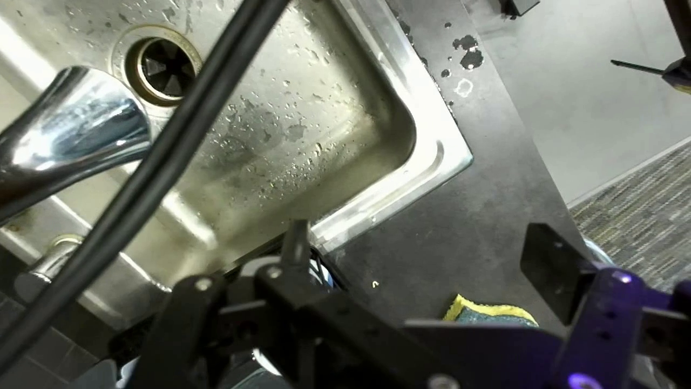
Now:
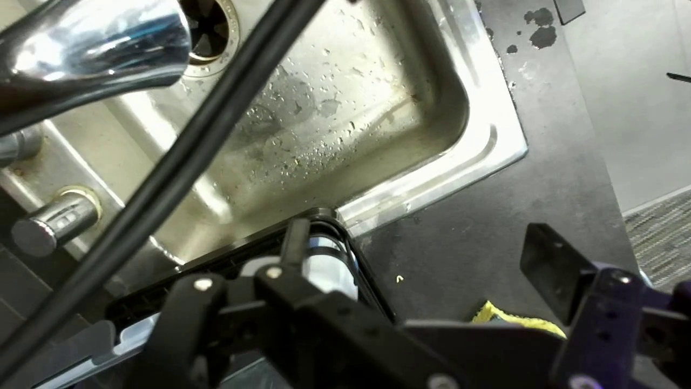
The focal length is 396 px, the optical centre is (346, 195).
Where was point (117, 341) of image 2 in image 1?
[119, 377]
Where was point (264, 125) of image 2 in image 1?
[237, 154]
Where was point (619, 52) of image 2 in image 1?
[577, 35]
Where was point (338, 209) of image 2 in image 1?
[310, 229]
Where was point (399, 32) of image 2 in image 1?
[350, 59]
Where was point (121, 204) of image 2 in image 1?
hidden
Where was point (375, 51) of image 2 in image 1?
[331, 77]
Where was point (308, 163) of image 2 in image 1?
[283, 185]
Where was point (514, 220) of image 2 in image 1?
[471, 220]
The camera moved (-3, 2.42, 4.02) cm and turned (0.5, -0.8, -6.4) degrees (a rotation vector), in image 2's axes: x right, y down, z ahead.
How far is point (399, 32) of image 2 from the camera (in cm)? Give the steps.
Match in image 1: (350, 59)
Lens distortion: small
With the camera's turn undone = (350, 59) rotated by (-0.5, 0.8, 6.4) degrees = (370, 64)
Disparity in y = 64 - 32 = 32 px
Pixels from centre = 64 - 195 = -131 px
Depth = (focal length * move down - pixels from centre * move ahead) / disparity = (396 * 2.42 - (-131) * 4.02) / 32 = (958.32 - (-526.62)) / 32 = 1484.94 / 32 = 46.4 cm
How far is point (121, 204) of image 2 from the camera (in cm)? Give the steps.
Match in image 1: hidden, so can't triangulate
Estimated depth ~ 43.4 cm
